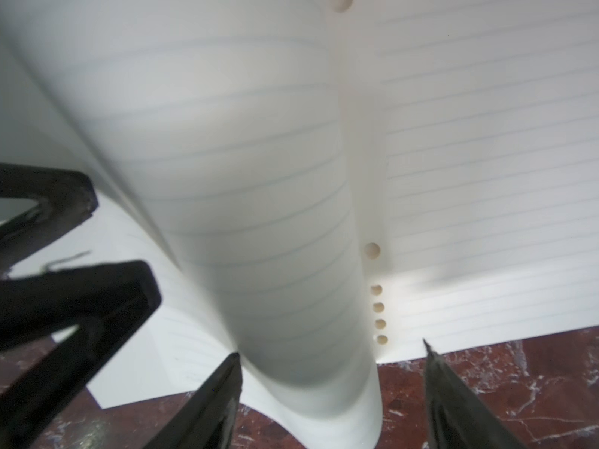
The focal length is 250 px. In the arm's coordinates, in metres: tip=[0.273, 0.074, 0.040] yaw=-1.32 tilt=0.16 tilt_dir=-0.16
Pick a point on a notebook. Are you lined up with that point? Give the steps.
Notebook: pixel (371, 178)
Going straight down, the gripper lands at: (329, 311)
Error right in the image ~ 0.017 m
Error up in the image ~ 0.062 m
Image right, in the arm's axes = (cos(yaw), sin(yaw)) = (cos(-1.32), sin(-1.32)) = (0.248, -0.969)
Image up, in the arm's axes = (-sin(yaw), cos(yaw)) = (0.969, 0.248)
Move = error right * image right + error up * image up = 0.017 * (0.248, -0.969) + 0.062 * (0.969, 0.248) = (0.064, -0.001) m
Goal = tip + move = (0.273, 0.074) + (0.064, -0.001) = (0.337, 0.073) m
Length of the move = sqrt(0.064**2 + (-0.001)**2) = 0.064 m
Lined up (within 0.02 m)? 0.064 >= 0.02, so no
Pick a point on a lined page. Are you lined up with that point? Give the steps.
Lined page: pixel (538, 137)
Going straight down, the gripper lands at: (329, 311)
Error right in the image ~ 0.081 m
Error up in the image ~ 0.077 m
Image right, in the arm's axes = (cos(yaw), sin(yaw)) = (cos(-1.32), sin(-1.32)) = (0.248, -0.969)
Image up, in the arm's axes = (-sin(yaw), cos(yaw)) = (0.969, 0.248)
Move = error right * image right + error up * image up = 0.081 * (0.248, -0.969) + 0.077 * (0.969, 0.248) = (0.095, -0.059) m
Goal = tip + move = (0.273, 0.074) + (0.095, -0.059) = (0.368, 0.015) m
Length of the move = sqrt(0.095**2 + (-0.059)**2) = 0.112 m
Lined up (within 0.02 m)? 0.112 >= 0.02, so no
